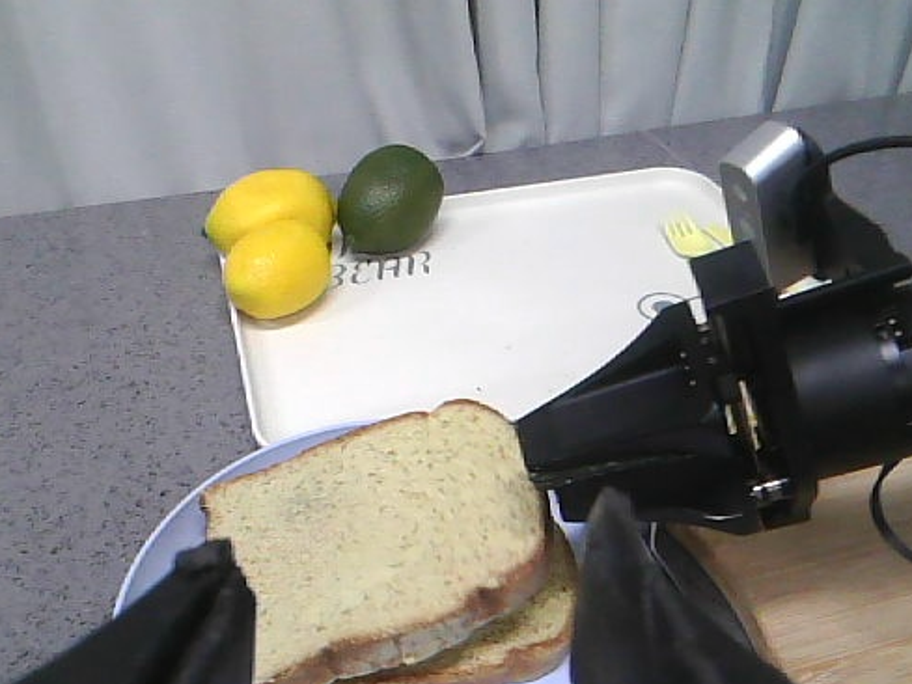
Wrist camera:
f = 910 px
The white tray at pixel column 534, row 280 has a depth from the camera of 618 mm.
The true width of the dark green fruit at pixel column 388, row 202 is 63 mm.
In the depth comparison of the bread at pixel column 398, row 535 and the dark green fruit at pixel column 388, row 202, the closer one is the bread.
The distance separating the white tray at pixel column 534, row 280 and the bread at pixel column 398, row 535 is roughly 300 mm.
